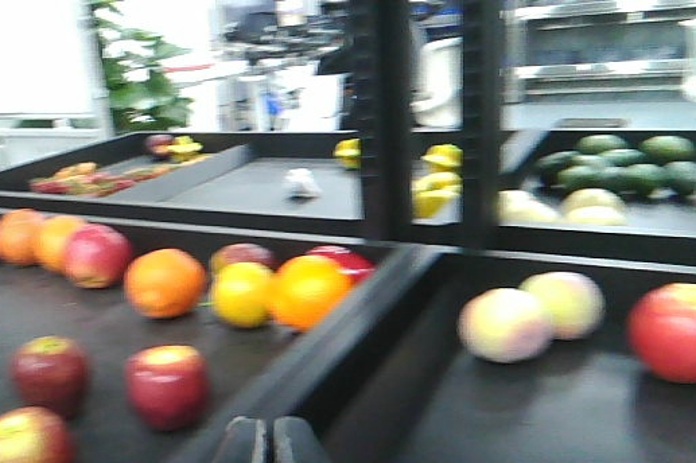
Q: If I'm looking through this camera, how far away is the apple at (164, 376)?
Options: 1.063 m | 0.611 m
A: 0.611 m
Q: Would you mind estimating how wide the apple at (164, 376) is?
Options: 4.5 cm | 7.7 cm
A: 7.7 cm
